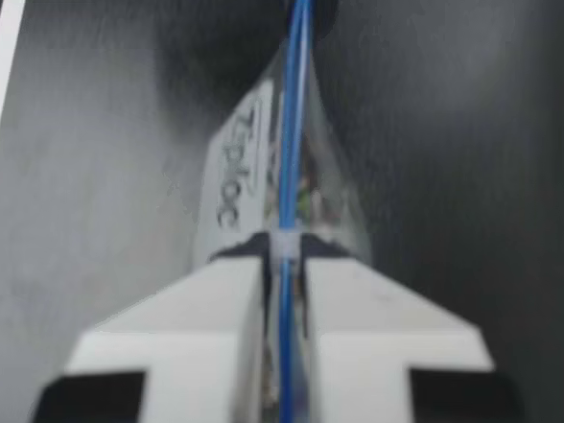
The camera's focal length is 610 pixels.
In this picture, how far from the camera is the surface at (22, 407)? 10.7 in.
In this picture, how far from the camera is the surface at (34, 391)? 10.8 in.
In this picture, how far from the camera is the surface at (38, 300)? 11.1 in.
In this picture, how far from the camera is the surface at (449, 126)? 13.0 in.
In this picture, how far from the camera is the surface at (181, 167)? 12.0 in.
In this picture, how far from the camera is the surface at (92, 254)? 11.4 in.
